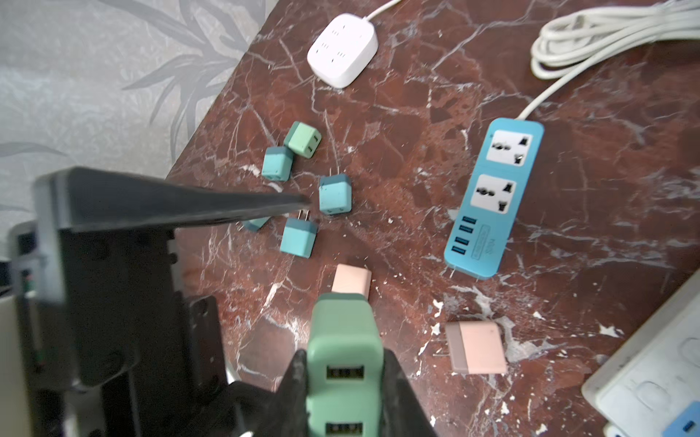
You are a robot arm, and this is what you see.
width check, the mint-green plastic cube plug at (302, 140) vs 7.9cm: is it wider
(yes/no)

no

The beige-pink cube plug at (353, 278) or the blue plastic power strip at (485, 220), which one's closer?

the blue plastic power strip

What's the end-to-end length of the blue plastic power strip at (485, 220) (cm)?

roughly 16.2cm

